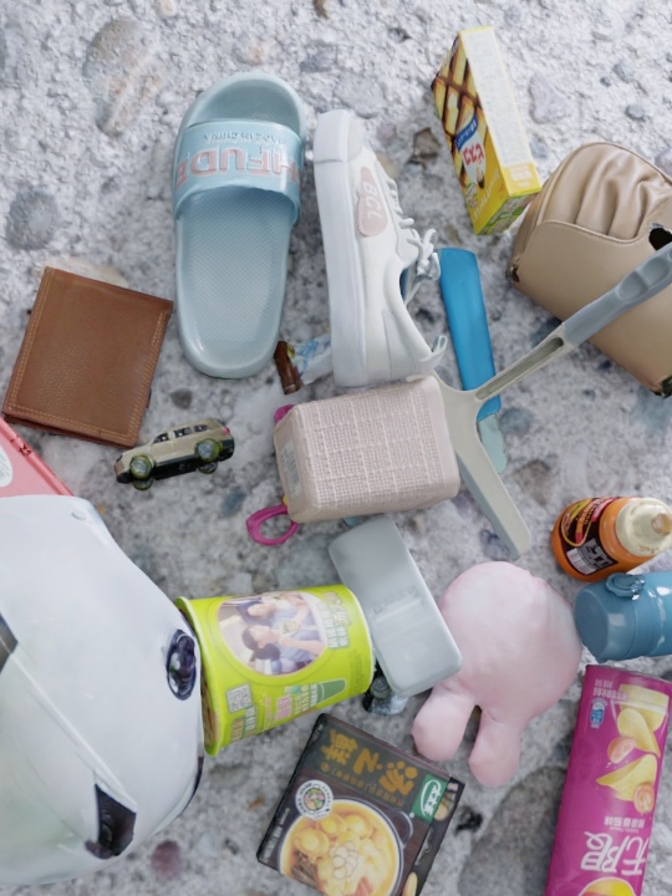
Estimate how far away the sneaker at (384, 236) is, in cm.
85.7
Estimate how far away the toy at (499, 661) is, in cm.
85.8
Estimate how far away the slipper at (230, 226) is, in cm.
87.1
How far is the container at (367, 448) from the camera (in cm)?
84.1
